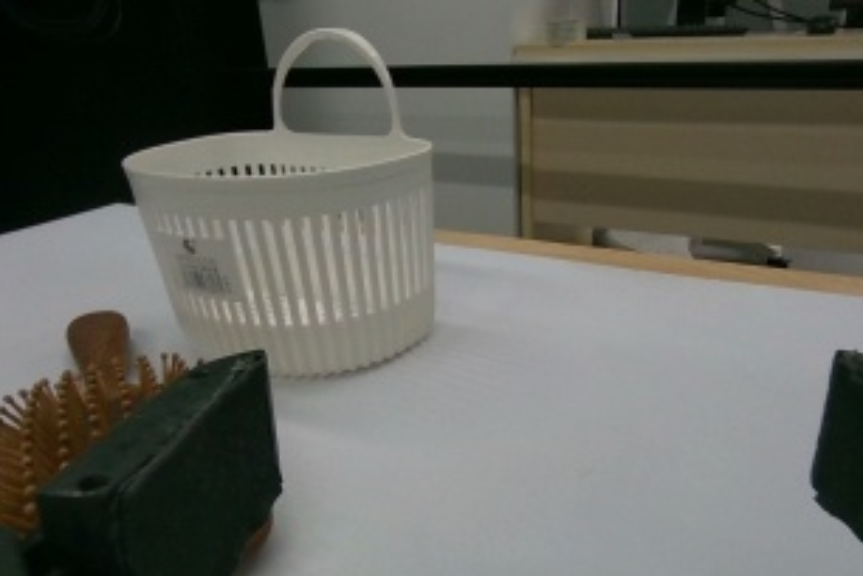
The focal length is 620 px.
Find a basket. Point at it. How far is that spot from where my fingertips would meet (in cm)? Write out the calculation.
Where the fingertips would meet: at (537, 374), depth ≈ 11.2 cm
Basket: at (286, 213), depth ≈ 25.9 cm
Ahead = object depth − fingertip depth = 25.9 − 11.2 = 14.7 cm
Right of the fingertips ≈ -9.5 cm
Down from the fingertips ≈ -5.9 cm
Distance = √(ahead² + right² + down²) = √(14.7² + (-9.5)² + (-5.9)²) = 18.5 cm
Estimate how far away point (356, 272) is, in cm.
28.3
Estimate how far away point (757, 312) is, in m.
0.354
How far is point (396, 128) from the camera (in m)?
0.331
